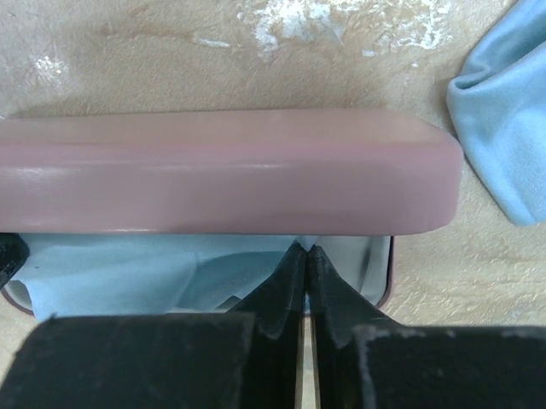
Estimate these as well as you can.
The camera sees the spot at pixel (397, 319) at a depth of 16 centimetres.
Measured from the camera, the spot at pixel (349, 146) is 8 centimetres away.
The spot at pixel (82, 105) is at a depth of 14 centimetres.
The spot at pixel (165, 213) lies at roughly 9 centimetres from the camera.
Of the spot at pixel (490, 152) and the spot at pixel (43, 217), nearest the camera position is the spot at pixel (43, 217).
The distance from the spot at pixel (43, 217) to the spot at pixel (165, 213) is 3 centimetres.
